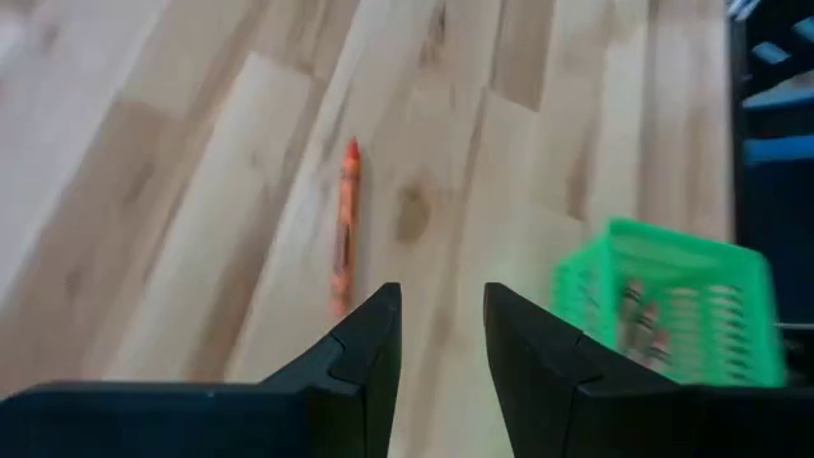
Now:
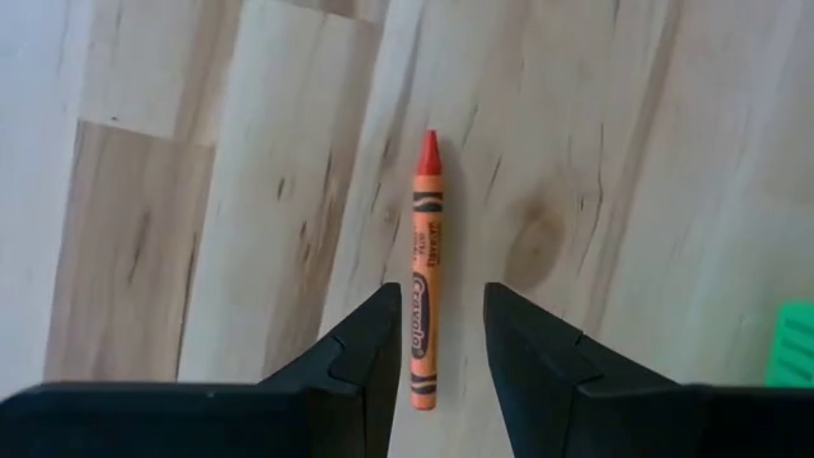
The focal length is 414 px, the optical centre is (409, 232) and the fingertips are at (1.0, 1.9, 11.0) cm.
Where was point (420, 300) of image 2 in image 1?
[343, 236]
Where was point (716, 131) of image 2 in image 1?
[509, 168]
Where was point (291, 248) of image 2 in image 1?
[255, 199]
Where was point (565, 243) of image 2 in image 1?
[431, 216]
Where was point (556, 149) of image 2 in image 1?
[424, 162]
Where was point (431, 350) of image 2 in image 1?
[349, 270]
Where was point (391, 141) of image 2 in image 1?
[327, 146]
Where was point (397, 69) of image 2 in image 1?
[335, 105]
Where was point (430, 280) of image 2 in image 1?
[351, 225]
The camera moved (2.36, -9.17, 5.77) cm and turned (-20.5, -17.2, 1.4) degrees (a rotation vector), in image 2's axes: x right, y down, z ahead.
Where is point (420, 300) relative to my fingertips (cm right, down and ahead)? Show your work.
Same point in image 1: (343, 236)
Lens distortion: small
Without the rotation = (343, 236) rotated by (20.5, 17.2, -1.4) degrees = (468, 81)
Parallax in y = 81 - 300 = -219 px
Pixels from centre = 81 - 232 = -151 px
Depth = (focal length * move down - pixels from centre * move ahead) / parallax = (414 * (-9.17) - (-151) * 5.77) / (-219) = (-3796.38 - (-871.27)) / (-219) = -2925.11 / (-219) = 13.4 cm
Right of the camera = (x - centre x) * depth / focal length = (420 - 409) * 13.4 / 414 = 0.4 cm
Down from the camera = (y - centre y) * depth / focal length = (300 - 232) * 13.4 / 414 = 2.2 cm
From the fingertips = (right, down, depth) - fingertips = (0.4, 2.2, 13.4) - (1.0, 1.9, 11.0) = (-0.6, 0.3, 2.4) cm
Is that point where the fingertips would close? no
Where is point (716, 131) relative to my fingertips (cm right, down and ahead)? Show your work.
Same point in image 1: (509, 168)
Lens distortion: small
Without the rotation = (509, 168) rotated by (20.5, 17.2, -1.4) degrees = (680, -30)
Parallax in y = -30 - 131 = -161 px
Pixels from centre = -30 - 232 = -262 px
Depth = (focal length * move down - pixels from centre * move ahead) / parallax = (414 * (-9.17) - (-262) * 5.77) / (-161) = (-3796.38 - (-1511.74)) / (-161) = -2284.64 / (-161) = 14.2 cm
Right of the camera ≈ 10.7 cm
Down from the camera ≈ -3.5 cm
From the fingertips = (right, down, depth) - fingertips = (10.7, -3.5, 14.2) - (1.0, 1.9, 11.0) = (9.7, -5.4, 3.2) cm
Is that point where the fingertips would close? no
